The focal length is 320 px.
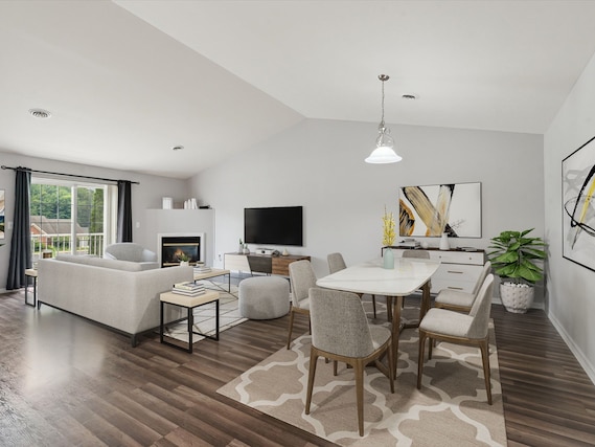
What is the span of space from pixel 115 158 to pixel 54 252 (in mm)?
2115

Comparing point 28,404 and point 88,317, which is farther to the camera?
point 88,317

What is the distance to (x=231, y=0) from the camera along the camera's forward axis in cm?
239

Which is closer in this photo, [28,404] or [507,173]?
[28,404]

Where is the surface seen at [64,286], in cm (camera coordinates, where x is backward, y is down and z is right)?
(-408, 79, -293)

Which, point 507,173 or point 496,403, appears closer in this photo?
point 496,403

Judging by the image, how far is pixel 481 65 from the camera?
2.61 metres

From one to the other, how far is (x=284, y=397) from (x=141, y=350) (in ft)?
5.37

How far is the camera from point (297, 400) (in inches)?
89.0

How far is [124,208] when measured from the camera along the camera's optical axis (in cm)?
698

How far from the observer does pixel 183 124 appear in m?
5.30

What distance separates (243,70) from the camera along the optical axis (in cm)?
380

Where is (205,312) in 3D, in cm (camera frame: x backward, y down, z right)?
(-429, 118, -122)

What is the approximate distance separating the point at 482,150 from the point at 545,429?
3900 millimetres

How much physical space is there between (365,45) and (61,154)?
18.6ft

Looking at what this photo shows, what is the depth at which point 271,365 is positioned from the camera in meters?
2.79

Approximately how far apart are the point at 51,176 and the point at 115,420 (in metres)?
5.55

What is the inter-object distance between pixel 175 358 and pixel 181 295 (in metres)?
0.59

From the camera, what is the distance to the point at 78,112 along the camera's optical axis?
174 inches

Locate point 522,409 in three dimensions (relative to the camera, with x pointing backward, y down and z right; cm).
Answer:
(-212, 123, 149)

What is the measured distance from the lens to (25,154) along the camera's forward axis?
557 cm

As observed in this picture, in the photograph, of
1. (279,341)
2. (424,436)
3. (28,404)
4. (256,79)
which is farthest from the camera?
(256,79)

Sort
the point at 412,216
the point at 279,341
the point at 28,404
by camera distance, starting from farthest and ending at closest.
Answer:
the point at 412,216 → the point at 279,341 → the point at 28,404
